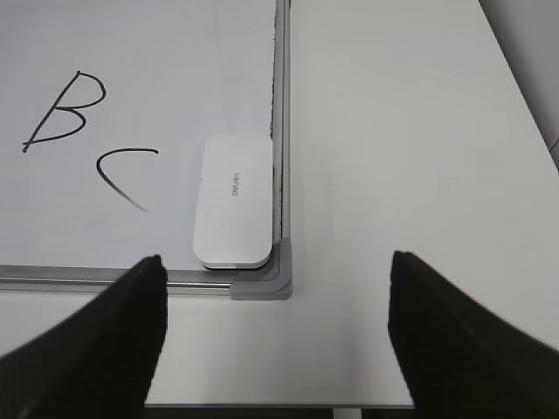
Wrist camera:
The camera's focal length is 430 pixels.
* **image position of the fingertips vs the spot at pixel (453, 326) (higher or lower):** higher
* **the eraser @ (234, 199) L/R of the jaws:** left
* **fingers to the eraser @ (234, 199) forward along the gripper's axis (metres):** 0.22
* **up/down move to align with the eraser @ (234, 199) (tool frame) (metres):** down 0.08
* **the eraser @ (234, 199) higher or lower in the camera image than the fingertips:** higher
